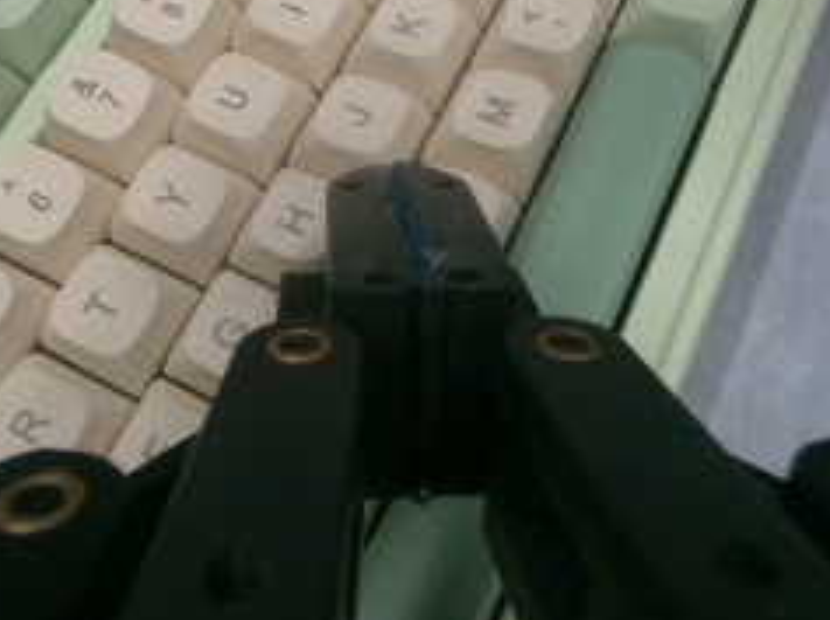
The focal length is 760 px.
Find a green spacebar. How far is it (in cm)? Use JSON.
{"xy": [632, 127], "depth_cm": 11.2}
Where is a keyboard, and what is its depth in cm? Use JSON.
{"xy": [211, 33], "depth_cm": 12.3}
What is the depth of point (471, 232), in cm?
8.8
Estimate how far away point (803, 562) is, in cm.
5.2
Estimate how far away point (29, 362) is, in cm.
10.8
